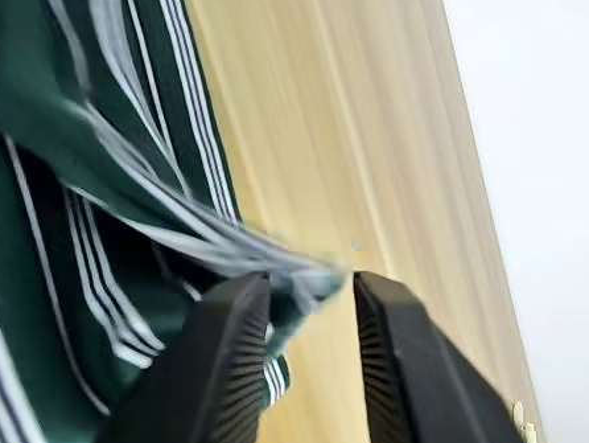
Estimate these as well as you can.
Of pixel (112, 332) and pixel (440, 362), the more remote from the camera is pixel (112, 332).
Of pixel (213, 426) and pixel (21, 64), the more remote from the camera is pixel (21, 64).
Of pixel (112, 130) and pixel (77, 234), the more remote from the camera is pixel (112, 130).
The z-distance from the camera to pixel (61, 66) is 134 mm.
